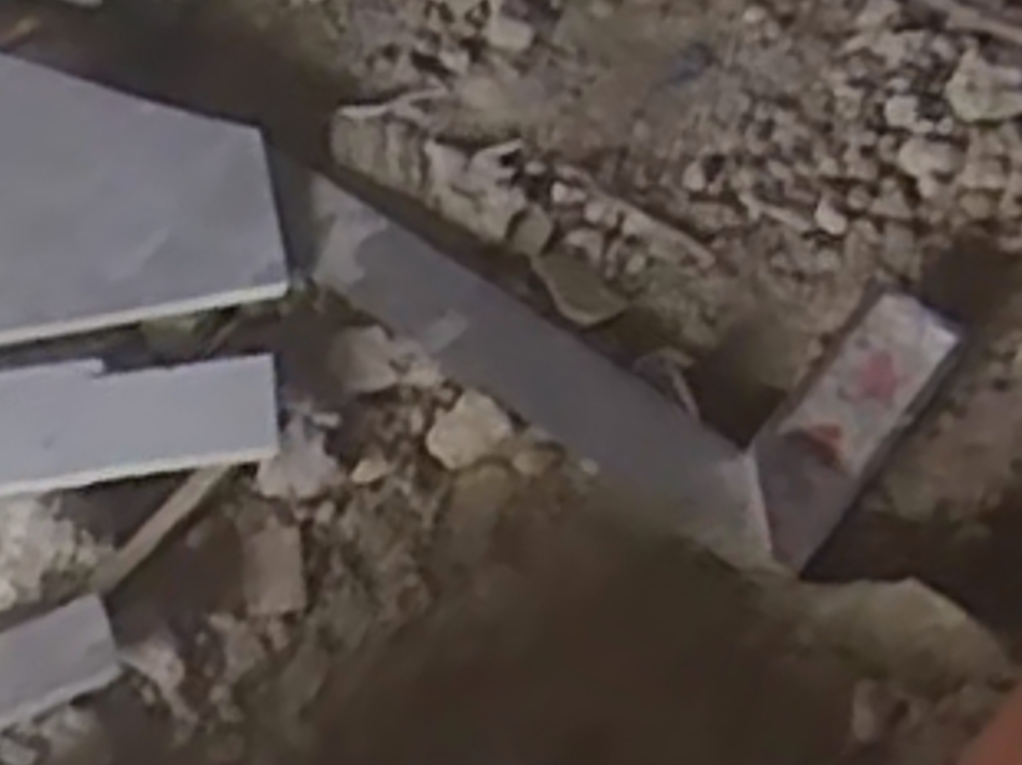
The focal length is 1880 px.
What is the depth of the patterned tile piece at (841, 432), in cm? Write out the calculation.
Endpoints: (947, 321), (770, 558)
Real size ≈ 10.8 cm
Apparent size = √((947 - 770)² + (558 - 321)²) = 296 px
Depth = focal length × real size / apparent size = 1880 × 10.8 / 296 = 68.6 cm
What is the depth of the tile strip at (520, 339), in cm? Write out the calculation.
Endpoints: (281, 197), (765, 531)
Real size ≈ 22.5 cm
Apparent size = √((765 - 281)² + (531 - 197)²) = 588 px
Depth = focal length × real size / apparent size = 1880 × 22.5 / 588 = 71.9 cm
